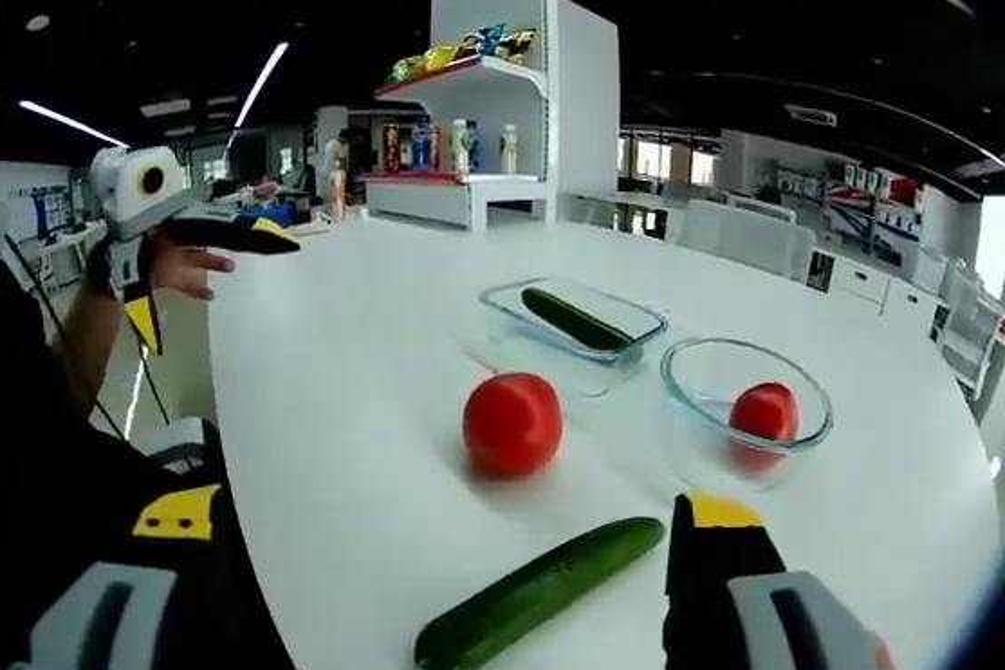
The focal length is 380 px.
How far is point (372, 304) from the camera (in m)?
0.585
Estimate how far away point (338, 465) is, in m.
0.269
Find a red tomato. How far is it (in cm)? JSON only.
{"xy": [513, 423], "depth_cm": 23.7}
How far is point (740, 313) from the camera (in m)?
0.524
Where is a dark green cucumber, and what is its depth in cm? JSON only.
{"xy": [594, 333], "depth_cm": 40.4}
